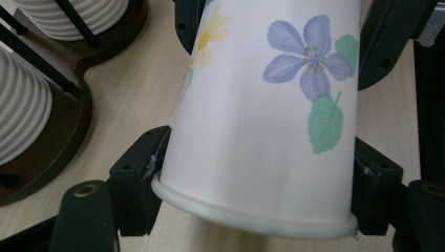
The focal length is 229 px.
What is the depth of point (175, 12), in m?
0.085
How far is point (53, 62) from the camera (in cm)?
16.2
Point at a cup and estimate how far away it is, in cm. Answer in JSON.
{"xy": [252, 120], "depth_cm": 4.9}
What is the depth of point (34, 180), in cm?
13.1
